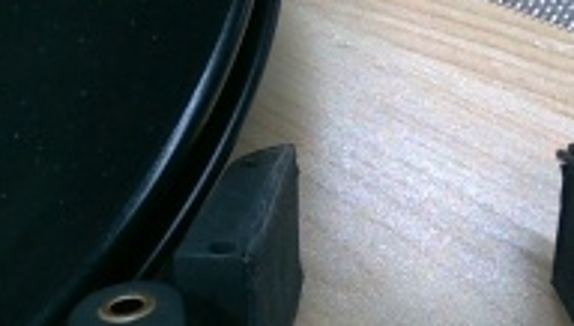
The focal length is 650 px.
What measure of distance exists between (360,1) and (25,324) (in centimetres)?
9.7

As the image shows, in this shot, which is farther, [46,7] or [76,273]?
[46,7]

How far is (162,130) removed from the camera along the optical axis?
3.63 inches

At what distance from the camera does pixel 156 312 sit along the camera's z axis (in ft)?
0.22

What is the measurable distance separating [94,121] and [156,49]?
0.049 feet

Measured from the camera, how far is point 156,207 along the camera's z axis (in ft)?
0.29

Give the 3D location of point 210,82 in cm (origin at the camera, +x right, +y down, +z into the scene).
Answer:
(-1.0, -1.1, 9.1)

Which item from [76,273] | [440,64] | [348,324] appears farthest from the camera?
[440,64]

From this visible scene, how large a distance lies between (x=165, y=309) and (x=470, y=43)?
9.1 cm

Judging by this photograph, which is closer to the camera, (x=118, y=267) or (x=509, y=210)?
(x=118, y=267)

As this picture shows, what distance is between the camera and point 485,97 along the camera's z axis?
0.408ft

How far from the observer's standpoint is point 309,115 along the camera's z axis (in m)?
0.13

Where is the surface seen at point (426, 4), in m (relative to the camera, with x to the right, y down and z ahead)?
(0.030, -0.034, 0.139)

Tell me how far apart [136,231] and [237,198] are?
0.59 inches

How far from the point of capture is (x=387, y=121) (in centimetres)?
12.6

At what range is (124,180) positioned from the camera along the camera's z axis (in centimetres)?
9.1

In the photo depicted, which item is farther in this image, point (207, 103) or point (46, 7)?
point (46, 7)

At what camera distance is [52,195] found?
0.10 metres

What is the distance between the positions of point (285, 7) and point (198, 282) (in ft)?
0.29

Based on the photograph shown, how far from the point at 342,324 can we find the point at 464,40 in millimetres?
65

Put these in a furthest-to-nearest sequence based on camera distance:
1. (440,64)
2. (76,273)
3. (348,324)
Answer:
(440,64) > (348,324) > (76,273)

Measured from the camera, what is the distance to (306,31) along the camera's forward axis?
0.14 m

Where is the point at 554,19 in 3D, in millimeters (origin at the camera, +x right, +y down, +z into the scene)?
(57, -30, 131)
